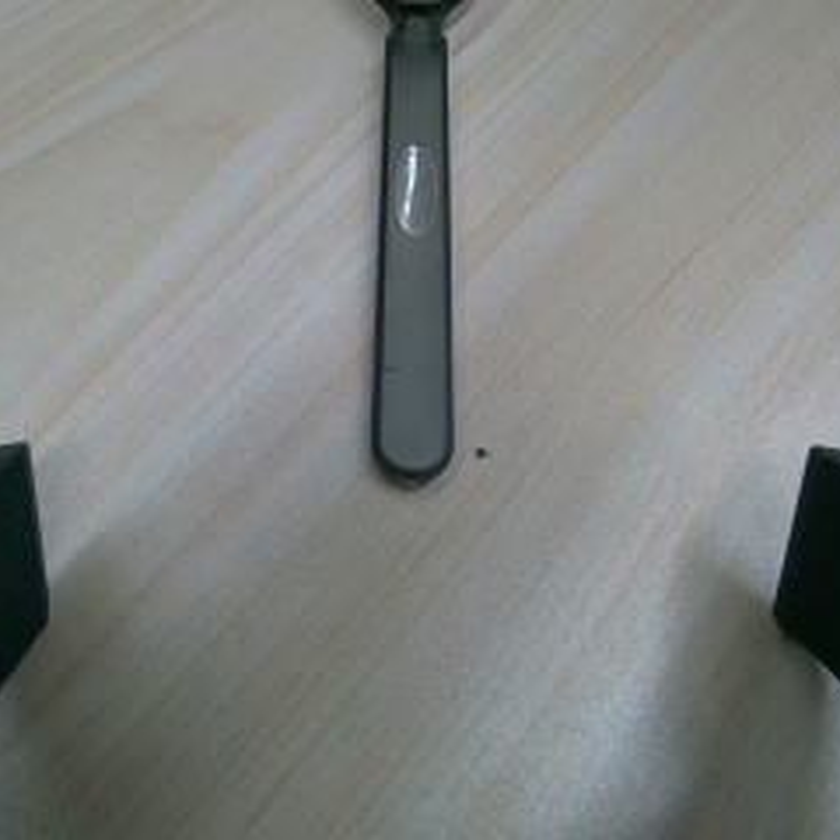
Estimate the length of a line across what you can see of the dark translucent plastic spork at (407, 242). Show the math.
True size ≈ 1.1 cm
Endpoints: (381, 242), (451, 243)
Size in the image = √((451 - 381)² + (243 - 242)²) = 70 px
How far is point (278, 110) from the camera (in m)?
0.137
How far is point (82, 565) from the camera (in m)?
0.102
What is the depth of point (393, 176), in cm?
12.6
